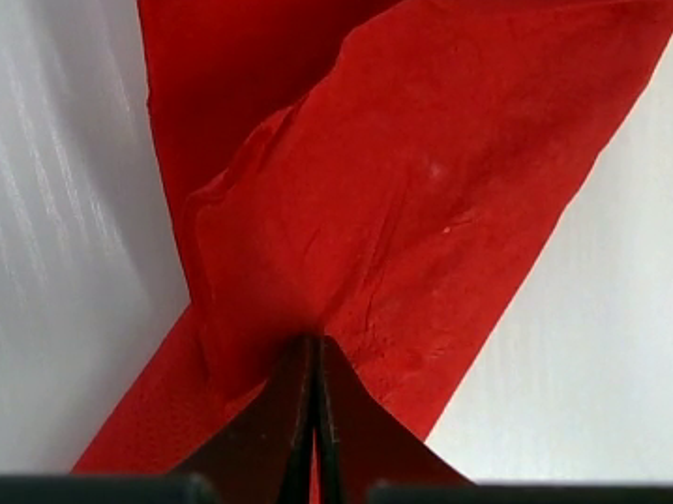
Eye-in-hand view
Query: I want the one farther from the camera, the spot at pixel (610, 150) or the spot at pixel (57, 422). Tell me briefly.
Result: It's the spot at pixel (610, 150).
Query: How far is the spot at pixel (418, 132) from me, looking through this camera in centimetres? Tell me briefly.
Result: Depth: 14.1 centimeters.
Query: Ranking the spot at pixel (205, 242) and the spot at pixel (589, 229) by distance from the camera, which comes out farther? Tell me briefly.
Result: The spot at pixel (589, 229) sits farther back.
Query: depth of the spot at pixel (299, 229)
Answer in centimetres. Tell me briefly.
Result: 13.9 centimeters from the camera.
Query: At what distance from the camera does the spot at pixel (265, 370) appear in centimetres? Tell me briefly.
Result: I'd estimate 14.4 centimeters.
